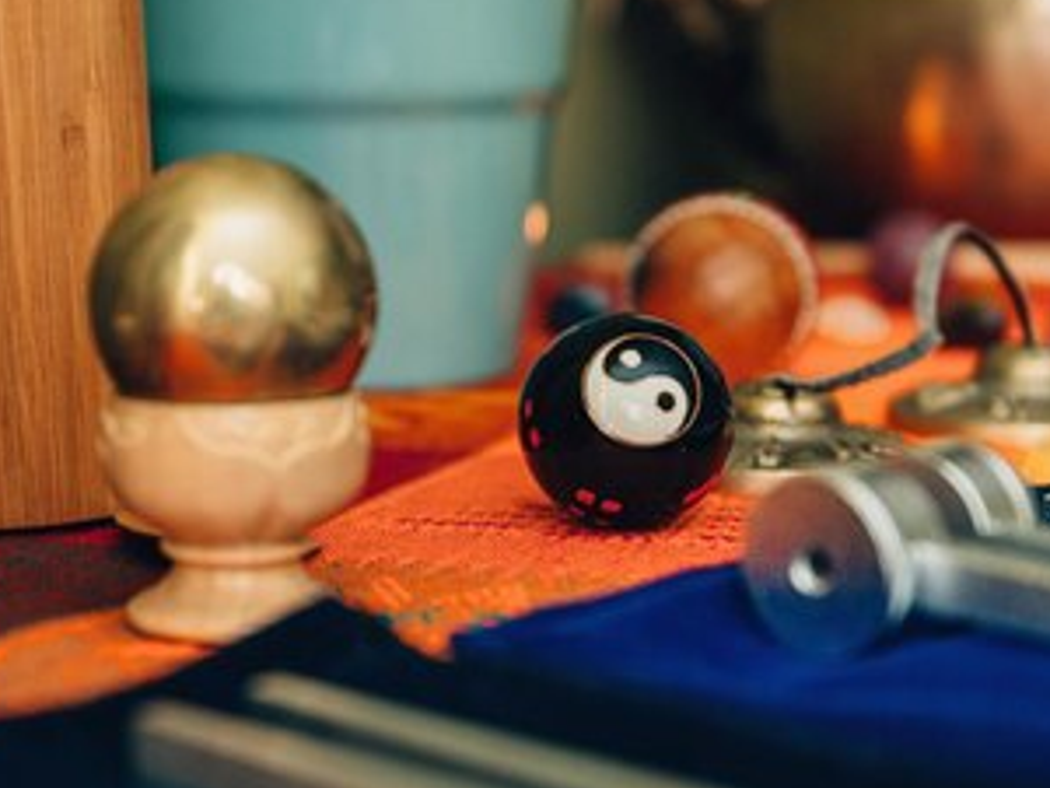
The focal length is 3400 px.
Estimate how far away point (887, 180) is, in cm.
89.0
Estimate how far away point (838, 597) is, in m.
0.496
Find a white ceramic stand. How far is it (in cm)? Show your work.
Location: (229, 502)
Endpoints: (131, 621), (341, 394)
Size in the image = √((341 - 131)² + (621 - 394)²) = 309 px
Physical size ≈ 4.6 cm
Depth = focal length × physical size / size in the image = 3400 × 4.6 / 309 = 50.6 cm
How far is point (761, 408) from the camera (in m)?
0.620
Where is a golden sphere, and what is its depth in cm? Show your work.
Location: (232, 285)
Endpoints: (92, 285), (376, 288)
Size in the image = √((376 - 92)² + (288 - 285)²) = 284 px
Physical size ≈ 4.2 cm
Depth = focal length × physical size / size in the image = 3400 × 4.2 / 284 = 50.3 cm
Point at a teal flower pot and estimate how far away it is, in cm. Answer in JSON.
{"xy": [379, 106], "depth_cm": 69.6}
